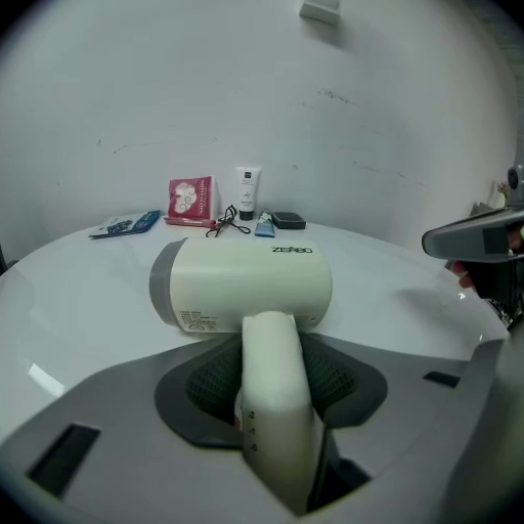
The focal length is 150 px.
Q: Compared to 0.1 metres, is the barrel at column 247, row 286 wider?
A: no
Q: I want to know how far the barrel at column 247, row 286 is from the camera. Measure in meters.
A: 0.094
